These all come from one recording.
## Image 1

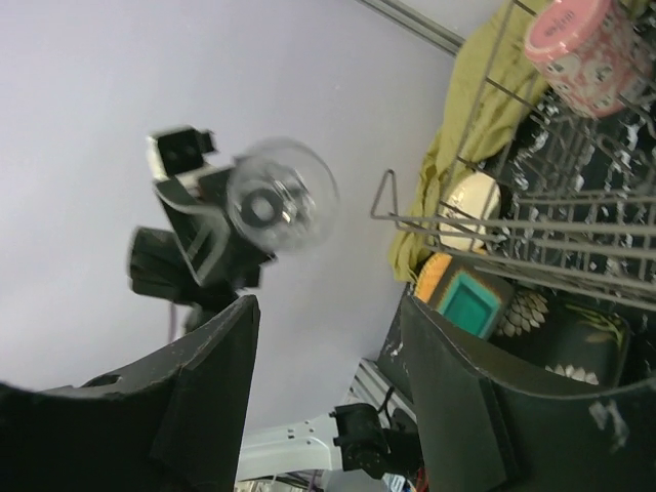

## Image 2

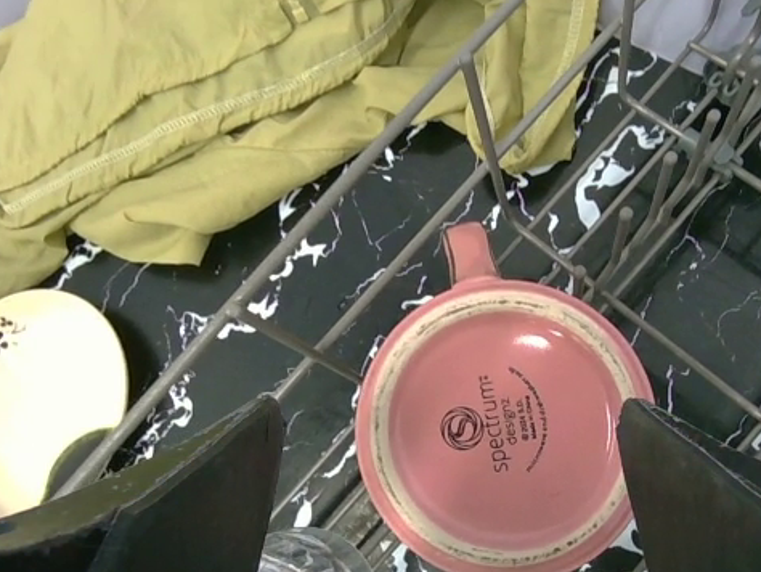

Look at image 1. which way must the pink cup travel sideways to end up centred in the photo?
Left.

